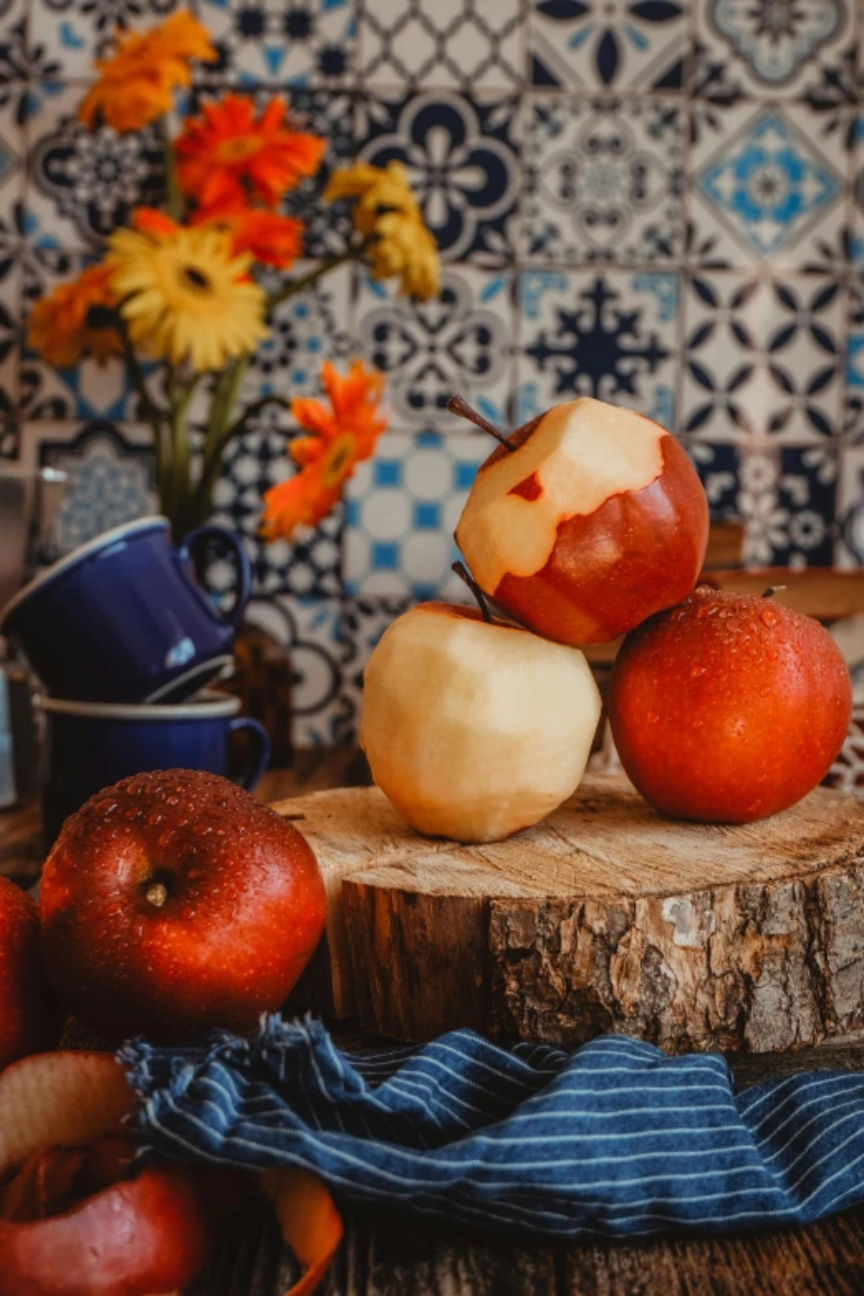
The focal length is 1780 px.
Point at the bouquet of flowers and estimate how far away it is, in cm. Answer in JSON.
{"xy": [219, 288], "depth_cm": 91.4}
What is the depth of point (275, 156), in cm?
97.8
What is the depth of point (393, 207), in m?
0.96
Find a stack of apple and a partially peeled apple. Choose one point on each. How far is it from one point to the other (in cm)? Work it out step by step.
Stack of apple: at (570, 590), depth ≈ 59.1 cm
Partially peeled apple: at (583, 520), depth ≈ 58.4 cm
Gap across the image ≈ 2.3 cm
Depth gap = 59.1 - 58.4 = 0.7 cm
Distance = √(gap across the image² + depth gap²) = √(2.3² + 0.7²) = 2.4 cm
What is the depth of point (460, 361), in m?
1.09
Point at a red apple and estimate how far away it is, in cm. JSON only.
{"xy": [177, 909], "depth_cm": 51.8}
